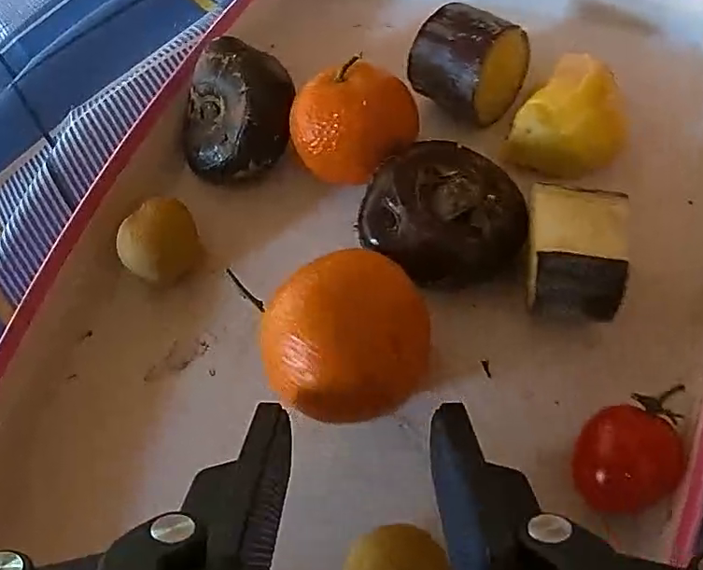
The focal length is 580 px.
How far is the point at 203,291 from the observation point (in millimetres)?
182

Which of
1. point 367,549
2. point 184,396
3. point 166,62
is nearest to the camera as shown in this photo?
point 367,549

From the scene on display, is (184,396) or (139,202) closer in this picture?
(184,396)

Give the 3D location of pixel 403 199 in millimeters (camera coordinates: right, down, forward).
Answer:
(14, -23, 150)

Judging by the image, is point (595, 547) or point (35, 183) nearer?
point (595, 547)

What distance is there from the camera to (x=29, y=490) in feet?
0.53

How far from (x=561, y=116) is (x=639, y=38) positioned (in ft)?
0.27

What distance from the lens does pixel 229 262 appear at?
0.606ft

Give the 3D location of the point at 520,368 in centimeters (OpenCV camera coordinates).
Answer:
(4.5, 2.2, 14.6)

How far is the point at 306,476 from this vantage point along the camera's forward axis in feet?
0.48

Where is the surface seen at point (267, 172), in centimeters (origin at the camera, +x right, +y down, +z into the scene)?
(-3.0, -4.0, 19.9)

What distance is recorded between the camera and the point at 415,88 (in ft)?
0.61

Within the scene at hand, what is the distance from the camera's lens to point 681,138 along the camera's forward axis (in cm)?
16.7

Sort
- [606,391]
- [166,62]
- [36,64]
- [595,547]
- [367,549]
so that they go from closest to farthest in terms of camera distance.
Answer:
[595,547], [367,549], [606,391], [166,62], [36,64]

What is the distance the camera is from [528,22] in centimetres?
20.8

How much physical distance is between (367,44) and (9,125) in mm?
183

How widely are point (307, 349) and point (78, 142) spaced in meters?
0.16

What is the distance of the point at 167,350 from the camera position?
174 millimetres

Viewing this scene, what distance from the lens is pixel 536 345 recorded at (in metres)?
0.15

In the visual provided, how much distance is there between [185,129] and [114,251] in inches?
2.00

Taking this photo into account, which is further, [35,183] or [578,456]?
[35,183]

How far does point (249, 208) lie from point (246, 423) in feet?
0.25

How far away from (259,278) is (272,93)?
0.06 metres
